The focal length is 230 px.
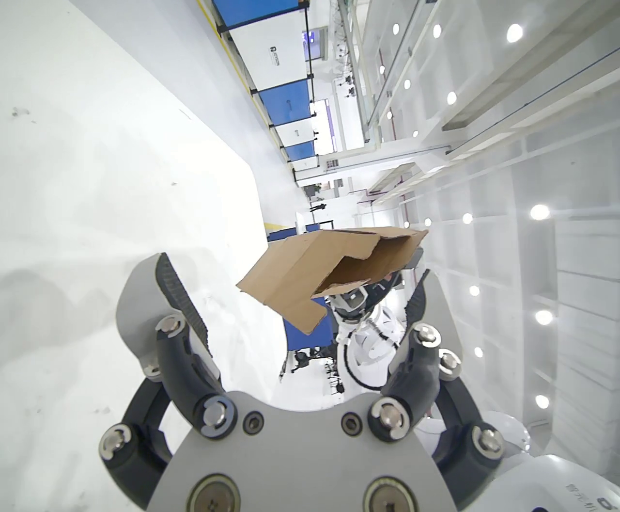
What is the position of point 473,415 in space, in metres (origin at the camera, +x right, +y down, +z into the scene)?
(0.054, 0.048, 0.068)

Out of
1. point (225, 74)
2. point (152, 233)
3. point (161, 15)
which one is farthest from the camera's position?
point (225, 74)

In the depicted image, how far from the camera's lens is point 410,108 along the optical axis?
5.863m

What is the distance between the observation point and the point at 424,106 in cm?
533.0

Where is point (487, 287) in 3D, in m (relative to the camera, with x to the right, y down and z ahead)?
(4.127, 0.564, 4.998)

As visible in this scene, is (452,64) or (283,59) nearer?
(283,59)

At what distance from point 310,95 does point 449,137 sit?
3403mm

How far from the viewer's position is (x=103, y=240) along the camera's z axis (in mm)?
192

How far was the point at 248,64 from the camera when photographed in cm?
333.4

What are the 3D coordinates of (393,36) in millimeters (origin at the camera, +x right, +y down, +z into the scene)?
(2138, -5275, 5063)

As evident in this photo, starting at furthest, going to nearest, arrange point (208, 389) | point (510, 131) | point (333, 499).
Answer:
point (510, 131) → point (208, 389) → point (333, 499)

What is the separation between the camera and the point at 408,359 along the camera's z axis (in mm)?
77

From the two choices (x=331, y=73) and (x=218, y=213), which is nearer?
(x=218, y=213)

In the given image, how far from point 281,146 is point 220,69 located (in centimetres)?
323.5

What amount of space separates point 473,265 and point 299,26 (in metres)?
5.721

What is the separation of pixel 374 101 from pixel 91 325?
8135 millimetres

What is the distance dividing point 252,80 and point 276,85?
16.47 inches

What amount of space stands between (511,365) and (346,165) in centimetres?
600.7

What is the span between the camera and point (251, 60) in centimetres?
328.2

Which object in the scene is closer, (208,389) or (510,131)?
(208,389)

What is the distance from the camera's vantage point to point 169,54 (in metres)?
1.587

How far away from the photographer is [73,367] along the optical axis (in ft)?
0.488

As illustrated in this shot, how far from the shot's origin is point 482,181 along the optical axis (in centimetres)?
478.2
